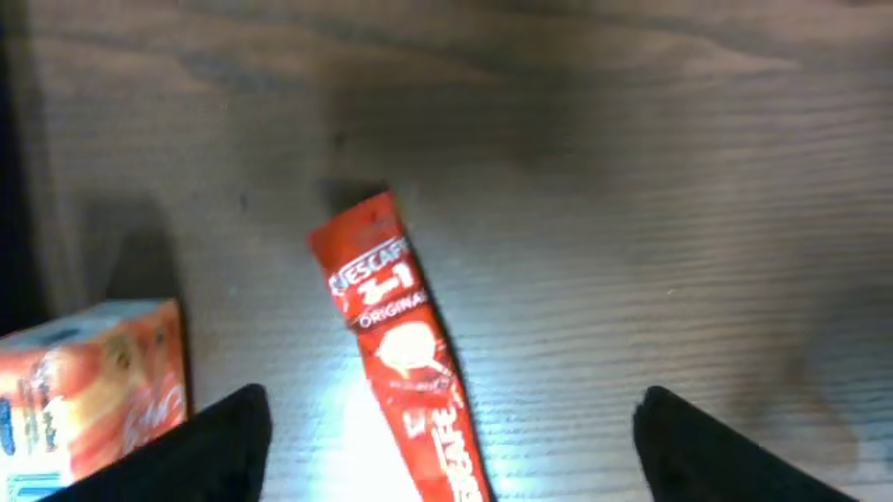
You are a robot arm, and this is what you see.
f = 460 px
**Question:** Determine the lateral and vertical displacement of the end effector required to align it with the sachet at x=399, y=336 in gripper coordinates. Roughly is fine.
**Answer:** It's 0.02 m left and 0.02 m down in the gripper's frame.

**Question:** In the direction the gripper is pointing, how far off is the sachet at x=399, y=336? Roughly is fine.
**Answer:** The sachet at x=399, y=336: 0.06 m.

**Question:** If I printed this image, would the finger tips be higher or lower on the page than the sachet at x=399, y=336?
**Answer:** The finger tips are lower in the image.

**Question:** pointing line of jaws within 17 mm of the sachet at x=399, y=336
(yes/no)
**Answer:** no

